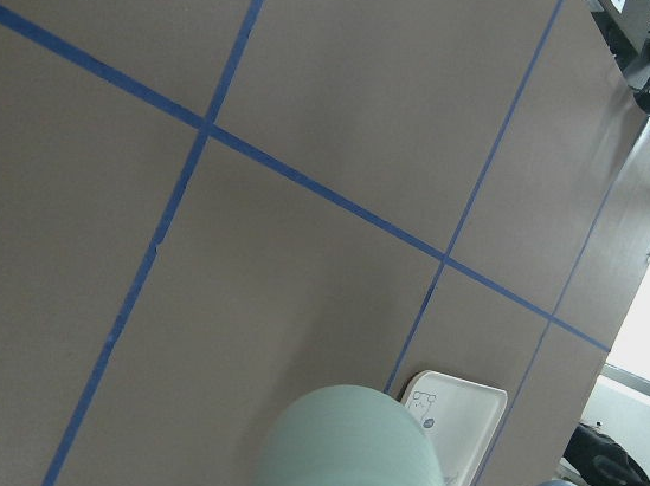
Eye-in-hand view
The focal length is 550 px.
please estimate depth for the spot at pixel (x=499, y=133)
0.718 metres
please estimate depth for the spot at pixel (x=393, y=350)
0.704 metres
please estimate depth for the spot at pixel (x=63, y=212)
0.381 metres
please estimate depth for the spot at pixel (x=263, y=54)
0.454 metres
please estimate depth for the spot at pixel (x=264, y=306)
0.533 metres
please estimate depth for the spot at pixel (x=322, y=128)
0.518 metres
